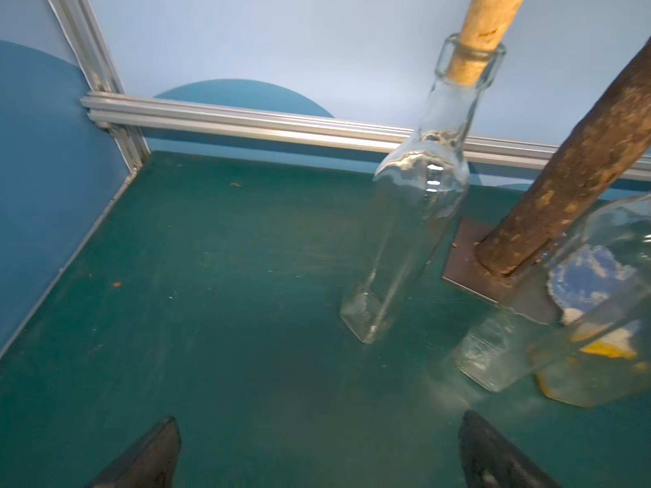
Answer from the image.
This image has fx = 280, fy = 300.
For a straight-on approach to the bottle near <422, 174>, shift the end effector 6 cm to the right and 6 cm up.
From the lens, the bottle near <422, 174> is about 17 cm away.
